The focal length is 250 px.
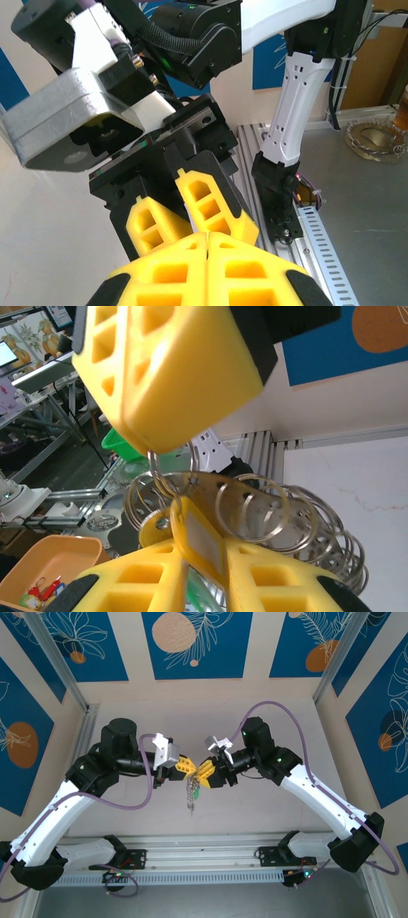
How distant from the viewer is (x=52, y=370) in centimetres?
75.8

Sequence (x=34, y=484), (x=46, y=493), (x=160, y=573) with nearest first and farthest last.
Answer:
1. (x=160, y=573)
2. (x=46, y=493)
3. (x=34, y=484)

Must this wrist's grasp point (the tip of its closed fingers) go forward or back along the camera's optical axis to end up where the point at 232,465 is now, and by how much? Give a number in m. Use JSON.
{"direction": "forward", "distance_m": 0.355}

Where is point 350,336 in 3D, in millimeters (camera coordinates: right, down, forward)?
(321, -264, 536)

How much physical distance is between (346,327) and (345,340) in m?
0.025

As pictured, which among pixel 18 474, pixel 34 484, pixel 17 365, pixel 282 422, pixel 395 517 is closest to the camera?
pixel 395 517

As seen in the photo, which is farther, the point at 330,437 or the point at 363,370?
the point at 330,437

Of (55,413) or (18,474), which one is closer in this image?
(18,474)

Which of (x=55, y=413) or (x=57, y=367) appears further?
(x=55, y=413)

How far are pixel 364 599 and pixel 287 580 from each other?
0.387 metres

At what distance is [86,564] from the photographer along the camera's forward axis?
1.952 feet

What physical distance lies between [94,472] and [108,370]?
2.996m

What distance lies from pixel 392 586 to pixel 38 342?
4.690m

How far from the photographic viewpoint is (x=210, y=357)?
0.181ft

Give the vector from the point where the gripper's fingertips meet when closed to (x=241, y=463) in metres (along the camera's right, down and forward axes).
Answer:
(0.069, -0.025, 0.357)

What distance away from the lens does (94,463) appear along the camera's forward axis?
298.7cm

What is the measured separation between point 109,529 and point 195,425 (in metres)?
0.667

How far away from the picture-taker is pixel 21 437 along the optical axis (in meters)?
3.407

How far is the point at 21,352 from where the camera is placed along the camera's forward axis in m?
3.553

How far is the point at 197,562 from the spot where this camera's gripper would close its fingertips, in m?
0.021

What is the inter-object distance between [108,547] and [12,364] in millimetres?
3693

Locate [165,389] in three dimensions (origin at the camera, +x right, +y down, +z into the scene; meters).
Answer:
(-0.008, -0.015, 0.054)

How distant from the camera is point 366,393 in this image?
0.610 m

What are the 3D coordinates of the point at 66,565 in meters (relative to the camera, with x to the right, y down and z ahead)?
(-0.340, 0.265, 0.620)

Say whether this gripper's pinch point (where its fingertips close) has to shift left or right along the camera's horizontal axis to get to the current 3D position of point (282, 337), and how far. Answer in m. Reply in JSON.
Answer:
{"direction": "right", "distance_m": 0.034}

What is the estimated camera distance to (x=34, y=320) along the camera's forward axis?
141.18 inches

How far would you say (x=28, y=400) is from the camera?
2964 mm
